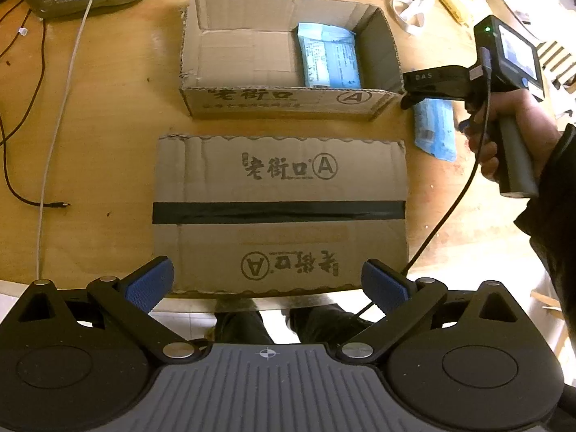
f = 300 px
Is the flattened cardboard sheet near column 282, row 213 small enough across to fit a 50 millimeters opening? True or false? false
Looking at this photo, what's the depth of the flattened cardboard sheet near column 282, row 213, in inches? It's about 9.3 inches away.
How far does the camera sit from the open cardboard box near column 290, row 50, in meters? About 0.342 meters from the camera.
